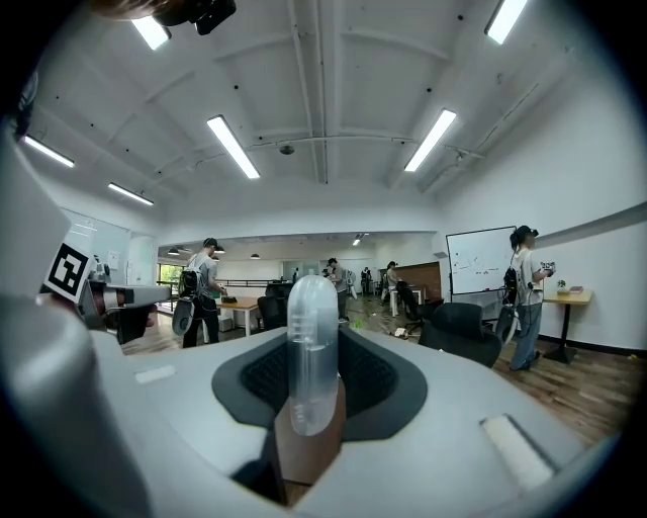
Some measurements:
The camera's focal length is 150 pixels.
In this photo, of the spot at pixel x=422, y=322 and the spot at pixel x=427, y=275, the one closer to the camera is the spot at pixel x=422, y=322.
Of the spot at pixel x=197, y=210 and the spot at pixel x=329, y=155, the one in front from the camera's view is the spot at pixel x=329, y=155.
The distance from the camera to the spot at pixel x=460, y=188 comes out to 2.40 meters.
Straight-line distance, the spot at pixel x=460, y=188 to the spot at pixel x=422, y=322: 2.91 meters.
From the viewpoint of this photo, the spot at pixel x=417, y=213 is 3.26 meters away.
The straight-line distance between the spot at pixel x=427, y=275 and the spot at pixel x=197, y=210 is 6.80 meters.
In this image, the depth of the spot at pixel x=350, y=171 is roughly 3.16 meters.
